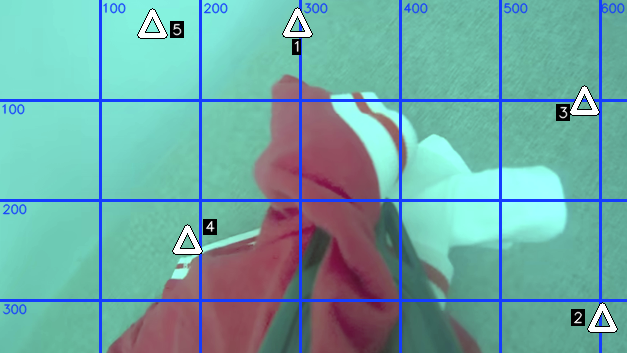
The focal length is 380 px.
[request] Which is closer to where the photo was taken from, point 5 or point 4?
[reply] Point 4.
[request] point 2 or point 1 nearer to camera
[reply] Point 2.
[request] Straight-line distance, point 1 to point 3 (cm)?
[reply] Approx. 23.5 centimetres.
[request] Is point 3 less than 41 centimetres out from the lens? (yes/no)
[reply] Yes.
